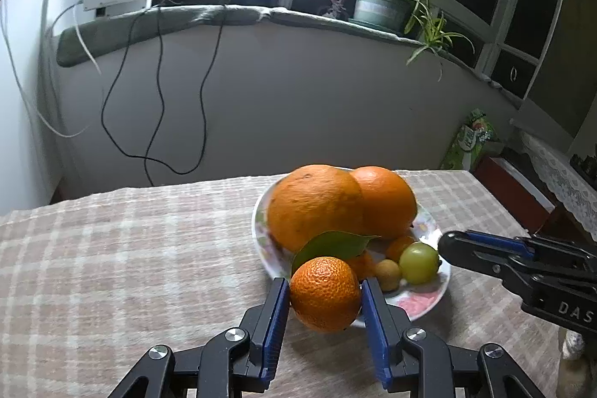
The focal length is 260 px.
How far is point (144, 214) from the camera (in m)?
0.21
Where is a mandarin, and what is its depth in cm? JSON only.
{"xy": [325, 293], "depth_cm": 10.9}
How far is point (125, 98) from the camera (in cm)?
33.9
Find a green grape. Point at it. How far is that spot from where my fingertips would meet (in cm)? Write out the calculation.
Where the fingertips would meet: pixel (325, 286), depth ≈ 13.1 cm
Green grape: pixel (419, 263), depth ≈ 19.2 cm
Forward = object depth − fingertip depth = 19.2 − 13.1 = 6.1 cm
Right of the fingertips ≈ 7.2 cm
Down from the fingertips ≈ 0.0 cm
Straight-line distance = √(forward² + right² + down²) = √(6.1² + 7.2² + 0.0²) = 9.4 cm
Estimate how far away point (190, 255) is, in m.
0.20
